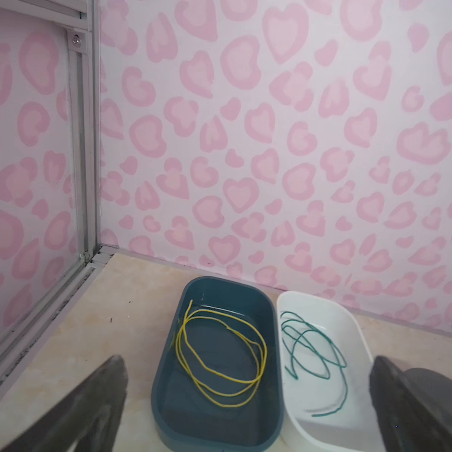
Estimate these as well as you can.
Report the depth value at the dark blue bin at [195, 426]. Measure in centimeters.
Somewhere near 33.0 cm.
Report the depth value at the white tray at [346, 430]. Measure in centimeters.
Somewhere near 37.5 cm.
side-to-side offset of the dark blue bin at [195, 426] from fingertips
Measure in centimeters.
Just about 6.2 cm left.
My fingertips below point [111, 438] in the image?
No.
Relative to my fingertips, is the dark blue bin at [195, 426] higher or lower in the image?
In the image, the dark blue bin at [195, 426] appears lower than the fingertips.
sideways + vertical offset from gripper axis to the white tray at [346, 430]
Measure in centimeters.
Move 15.3 cm right and 33.4 cm down.
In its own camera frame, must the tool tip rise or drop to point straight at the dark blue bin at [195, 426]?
The answer is down.
